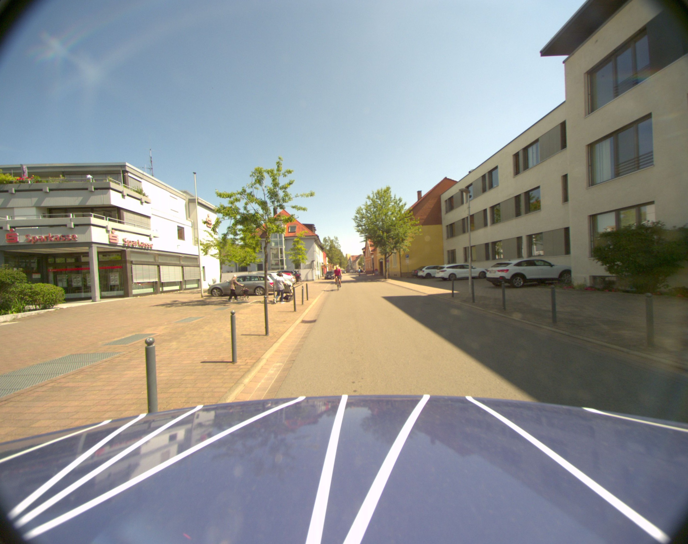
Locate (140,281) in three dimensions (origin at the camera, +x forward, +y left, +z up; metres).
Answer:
(17.19, 14.55, -0.47)

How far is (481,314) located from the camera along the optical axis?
8.02m

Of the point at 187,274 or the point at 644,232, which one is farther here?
the point at 187,274

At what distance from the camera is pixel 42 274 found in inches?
620

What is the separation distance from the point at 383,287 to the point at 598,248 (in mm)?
13113

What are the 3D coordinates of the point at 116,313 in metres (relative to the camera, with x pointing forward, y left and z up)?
(10.96, 10.37, -1.75)

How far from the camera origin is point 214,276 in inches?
1087

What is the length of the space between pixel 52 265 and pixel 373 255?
48554 millimetres

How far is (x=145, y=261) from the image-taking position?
706 inches

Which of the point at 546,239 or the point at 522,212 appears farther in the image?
the point at 522,212

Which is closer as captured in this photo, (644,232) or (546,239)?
(644,232)

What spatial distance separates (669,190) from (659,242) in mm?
1813

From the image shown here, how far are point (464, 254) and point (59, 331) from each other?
3052cm

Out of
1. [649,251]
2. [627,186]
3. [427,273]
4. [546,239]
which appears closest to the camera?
[649,251]

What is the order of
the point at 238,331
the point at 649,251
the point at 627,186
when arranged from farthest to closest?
the point at 627,186
the point at 649,251
the point at 238,331

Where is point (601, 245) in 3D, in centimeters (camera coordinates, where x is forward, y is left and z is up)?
(896, -950, 110)

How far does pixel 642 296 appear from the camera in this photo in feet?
27.6

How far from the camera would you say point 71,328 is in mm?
8093

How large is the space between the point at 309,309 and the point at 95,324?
7.66 meters

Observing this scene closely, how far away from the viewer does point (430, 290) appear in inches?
629

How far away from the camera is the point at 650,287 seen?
26.6ft

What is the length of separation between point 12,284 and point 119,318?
4551mm

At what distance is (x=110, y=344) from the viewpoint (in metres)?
6.03
